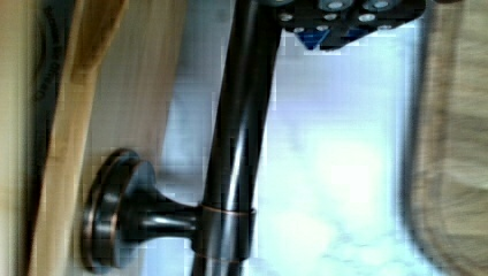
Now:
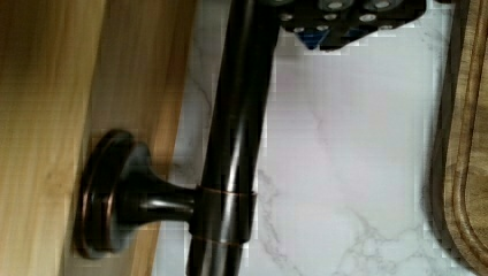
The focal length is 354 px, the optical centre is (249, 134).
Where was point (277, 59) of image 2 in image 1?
hidden
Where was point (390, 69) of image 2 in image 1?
[363, 78]
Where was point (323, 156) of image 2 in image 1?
[298, 165]
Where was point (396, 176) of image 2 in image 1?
[370, 183]
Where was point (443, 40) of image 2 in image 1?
[416, 48]
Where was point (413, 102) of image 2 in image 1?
[386, 110]
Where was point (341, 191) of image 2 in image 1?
[316, 198]
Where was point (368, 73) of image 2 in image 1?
[341, 82]
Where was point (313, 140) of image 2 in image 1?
[288, 149]
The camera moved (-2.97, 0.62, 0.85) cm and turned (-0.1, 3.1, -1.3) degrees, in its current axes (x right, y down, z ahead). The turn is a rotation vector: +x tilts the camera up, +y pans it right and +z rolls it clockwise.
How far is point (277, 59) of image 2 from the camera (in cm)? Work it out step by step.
Same point in image 1: hidden, so can't triangulate
Depth by eye ~ 24.1 cm
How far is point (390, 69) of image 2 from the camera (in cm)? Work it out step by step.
Same point in image 1: (363, 78)
Lens distortion: small
Without the rotation = (363, 78) rotated by (0.1, -3.1, 1.3) degrees = (343, 81)
Disparity in x = 343 - 390 = -47 px
Pixels from centre = 343 - 249 = 94 px
Depth = (focal length * move right - pixels from centre * move ahead) / disparity = (354 * (-2.97) - 94 * 0.85) / (-47) = (-1051.38 - 79.9) / (-47) = -1131.28 / (-47) = 24.1 cm
